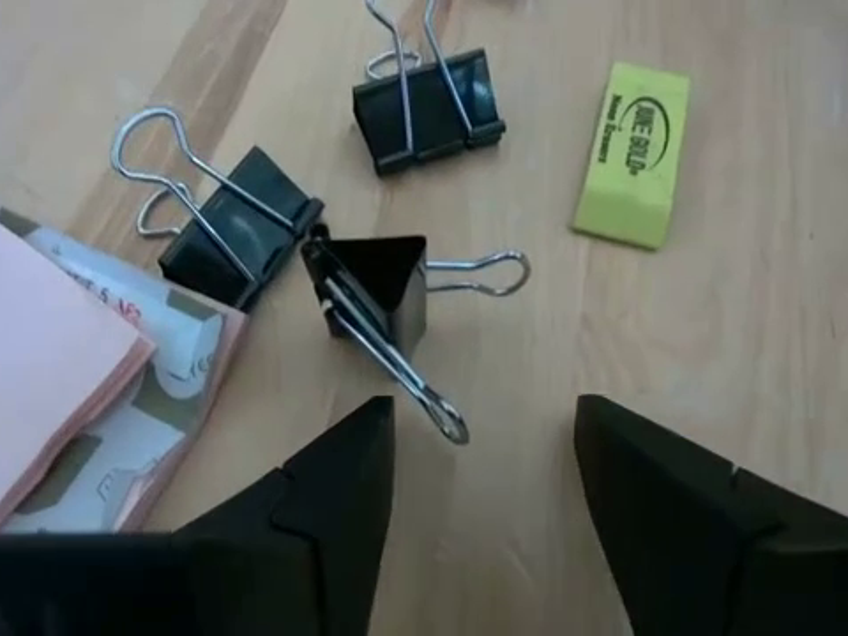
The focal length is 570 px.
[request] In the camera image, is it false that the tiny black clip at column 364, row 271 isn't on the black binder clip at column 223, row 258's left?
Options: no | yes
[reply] no
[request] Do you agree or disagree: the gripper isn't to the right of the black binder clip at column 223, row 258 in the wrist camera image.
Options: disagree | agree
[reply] disagree
